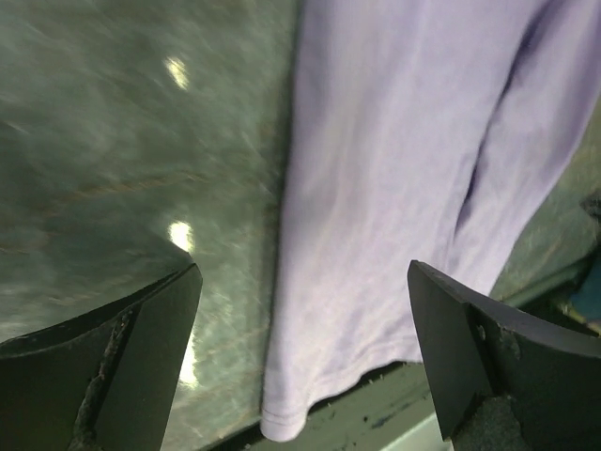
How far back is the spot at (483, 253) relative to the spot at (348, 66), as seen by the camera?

Just about 142 millimetres.

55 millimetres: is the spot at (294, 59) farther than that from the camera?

Yes

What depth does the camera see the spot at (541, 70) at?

I'd estimate 211 millimetres.

